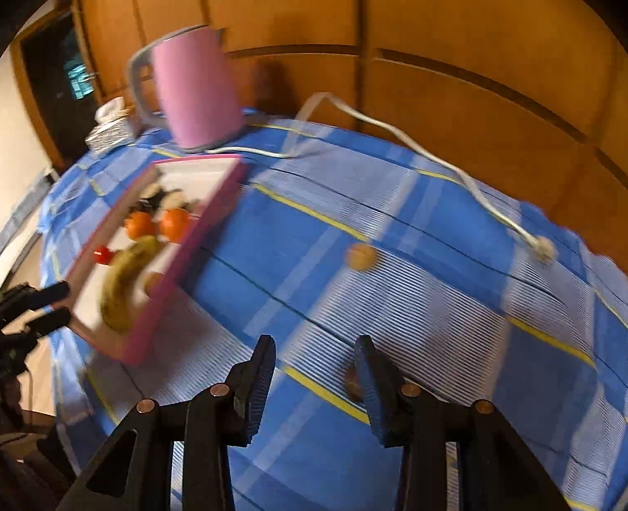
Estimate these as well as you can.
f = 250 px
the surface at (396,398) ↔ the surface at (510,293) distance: 237 mm
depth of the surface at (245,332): 210 mm
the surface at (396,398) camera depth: 72 mm
